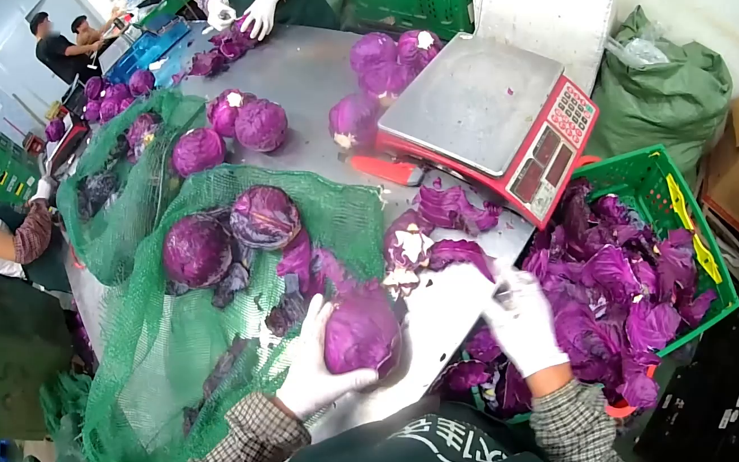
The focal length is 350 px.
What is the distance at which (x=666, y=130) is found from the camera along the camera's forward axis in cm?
83.5

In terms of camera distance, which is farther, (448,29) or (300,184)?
(448,29)

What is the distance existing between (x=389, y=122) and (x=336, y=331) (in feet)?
1.10

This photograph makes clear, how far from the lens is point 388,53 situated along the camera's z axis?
0.66 metres

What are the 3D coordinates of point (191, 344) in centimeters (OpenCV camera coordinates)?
(-35.3, 21.4, 58.8)

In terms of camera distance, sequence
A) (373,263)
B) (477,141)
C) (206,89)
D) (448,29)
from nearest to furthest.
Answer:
1. (477,141)
2. (373,263)
3. (206,89)
4. (448,29)

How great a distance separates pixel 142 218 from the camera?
63.2 centimetres

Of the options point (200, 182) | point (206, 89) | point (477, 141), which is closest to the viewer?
point (477, 141)

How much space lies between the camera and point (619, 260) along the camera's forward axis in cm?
47.4

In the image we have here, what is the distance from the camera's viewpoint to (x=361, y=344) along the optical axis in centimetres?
39.4

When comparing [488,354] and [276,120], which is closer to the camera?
[488,354]

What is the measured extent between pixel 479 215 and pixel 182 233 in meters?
0.49

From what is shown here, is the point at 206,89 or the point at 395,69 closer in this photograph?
the point at 395,69

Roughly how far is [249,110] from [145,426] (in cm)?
64.1

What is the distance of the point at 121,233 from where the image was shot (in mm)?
615

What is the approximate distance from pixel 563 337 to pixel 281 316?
454 millimetres

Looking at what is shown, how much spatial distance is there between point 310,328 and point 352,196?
0.780 ft

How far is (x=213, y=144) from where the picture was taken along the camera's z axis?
2.260 ft

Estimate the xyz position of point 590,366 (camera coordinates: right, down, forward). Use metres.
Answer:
(0.346, 0.204, 0.430)

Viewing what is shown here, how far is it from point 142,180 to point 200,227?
10.35 inches

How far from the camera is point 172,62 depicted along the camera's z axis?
3.801ft

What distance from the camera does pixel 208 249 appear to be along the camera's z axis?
1.772 feet

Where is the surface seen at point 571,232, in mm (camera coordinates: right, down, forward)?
(367, -4, 556)
